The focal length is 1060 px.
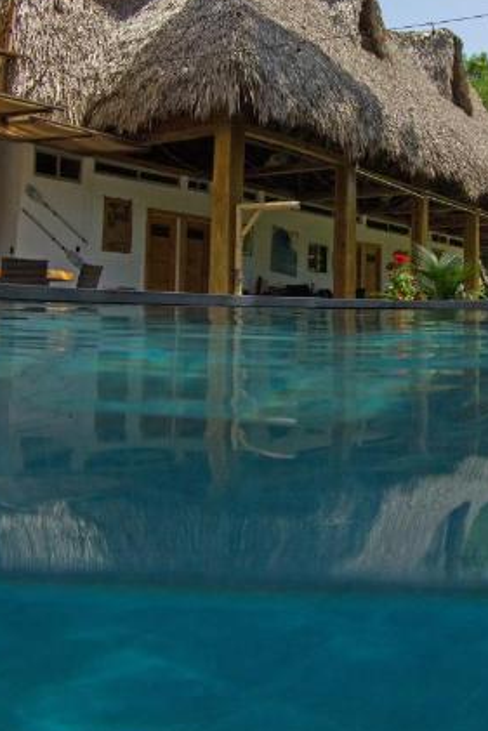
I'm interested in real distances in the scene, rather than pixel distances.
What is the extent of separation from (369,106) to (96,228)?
4.14m

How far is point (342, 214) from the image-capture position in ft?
44.5

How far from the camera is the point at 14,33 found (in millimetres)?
13190

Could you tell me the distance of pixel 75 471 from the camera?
213 cm

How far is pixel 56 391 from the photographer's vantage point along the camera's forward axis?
3299mm

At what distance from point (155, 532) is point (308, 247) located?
16.9 meters

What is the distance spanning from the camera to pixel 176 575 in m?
1.58

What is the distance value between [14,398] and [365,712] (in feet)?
6.18

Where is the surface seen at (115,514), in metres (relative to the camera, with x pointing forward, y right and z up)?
(1.82, -0.21, -0.24)

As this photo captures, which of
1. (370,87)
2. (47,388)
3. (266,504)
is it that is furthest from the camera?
(370,87)

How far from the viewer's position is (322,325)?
693 cm

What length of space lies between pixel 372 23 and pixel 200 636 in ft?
51.5

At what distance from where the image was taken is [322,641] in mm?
1599

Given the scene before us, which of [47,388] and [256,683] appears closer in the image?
[256,683]

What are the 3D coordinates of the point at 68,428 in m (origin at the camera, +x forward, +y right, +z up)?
(2.62, -0.42, -0.15)

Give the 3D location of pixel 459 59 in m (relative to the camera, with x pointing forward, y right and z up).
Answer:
(19.89, 4.19, 5.93)

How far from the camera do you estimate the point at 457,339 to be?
19.4ft

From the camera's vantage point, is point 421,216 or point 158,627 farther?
point 421,216

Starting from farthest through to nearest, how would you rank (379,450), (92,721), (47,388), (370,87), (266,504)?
(370,87) → (47,388) → (379,450) → (266,504) → (92,721)

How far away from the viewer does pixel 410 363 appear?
450cm

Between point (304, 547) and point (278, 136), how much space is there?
11.5m

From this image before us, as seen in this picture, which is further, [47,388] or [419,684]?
[47,388]

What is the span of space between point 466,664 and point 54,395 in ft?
6.24
